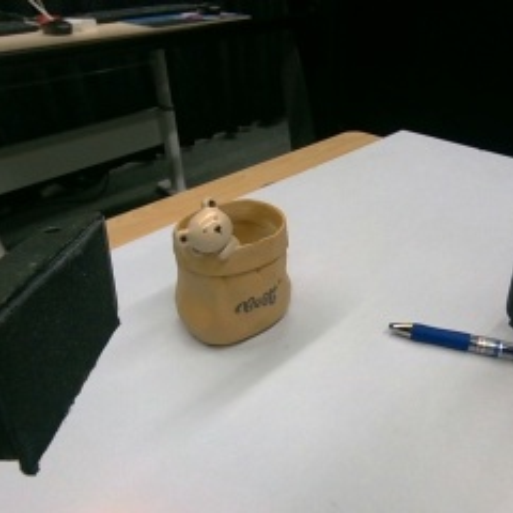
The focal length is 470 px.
- Pulling a string tight with the pen seen at (x=458, y=340) as the anchor and the tan bear cup seen at (x=234, y=278) as the far end, which way does it stretch in the image, right or left?
A: right B: left
- B: left
- Does the pen seen at (x=458, y=340) come before or after the image centre in a left-to-right scan?
A: before B: after
- B: after
